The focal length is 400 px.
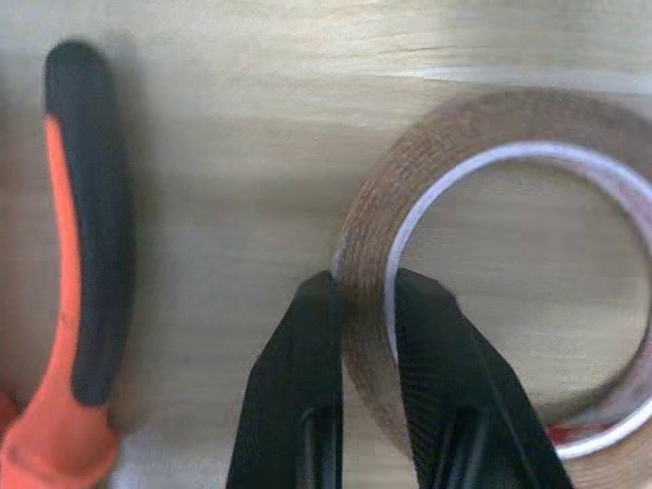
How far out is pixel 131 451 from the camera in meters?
0.107

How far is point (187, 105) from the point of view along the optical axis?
0.328ft

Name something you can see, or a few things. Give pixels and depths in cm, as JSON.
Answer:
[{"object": "tape", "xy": [489, 275], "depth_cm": 10.5}]

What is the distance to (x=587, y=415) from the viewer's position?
103 mm

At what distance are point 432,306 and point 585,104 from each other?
67 mm

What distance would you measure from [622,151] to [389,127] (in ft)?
0.187

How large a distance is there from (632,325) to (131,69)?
0.148 meters

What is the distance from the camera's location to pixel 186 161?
10.1cm

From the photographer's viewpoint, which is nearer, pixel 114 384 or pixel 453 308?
pixel 453 308

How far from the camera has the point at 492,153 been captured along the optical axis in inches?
3.76

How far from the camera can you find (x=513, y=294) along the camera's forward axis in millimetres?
106

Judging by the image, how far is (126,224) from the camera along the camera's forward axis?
0.098 metres

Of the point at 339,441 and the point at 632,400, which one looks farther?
the point at 632,400

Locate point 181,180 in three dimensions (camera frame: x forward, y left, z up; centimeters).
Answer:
(10.2, 3.5, 1.6)

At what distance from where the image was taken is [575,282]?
0.107 m

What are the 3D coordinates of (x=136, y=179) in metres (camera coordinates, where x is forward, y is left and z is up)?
(0.100, 0.046, 0.016)

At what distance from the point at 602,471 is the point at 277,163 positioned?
0.358 feet
